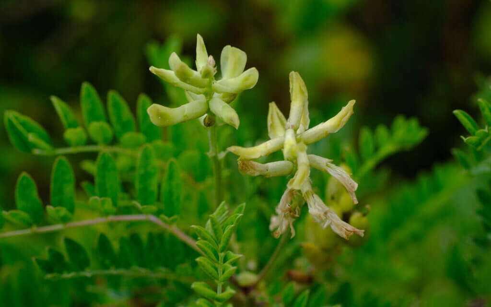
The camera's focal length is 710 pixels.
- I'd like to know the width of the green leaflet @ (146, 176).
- 0.5cm
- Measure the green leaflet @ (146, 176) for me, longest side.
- 1.5cm
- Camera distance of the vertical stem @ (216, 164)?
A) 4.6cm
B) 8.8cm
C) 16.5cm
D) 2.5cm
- C
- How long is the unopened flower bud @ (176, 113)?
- 1.3cm
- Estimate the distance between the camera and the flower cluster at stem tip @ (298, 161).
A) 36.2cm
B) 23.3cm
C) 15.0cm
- C
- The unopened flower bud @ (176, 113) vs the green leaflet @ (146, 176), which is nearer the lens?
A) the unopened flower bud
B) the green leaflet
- A
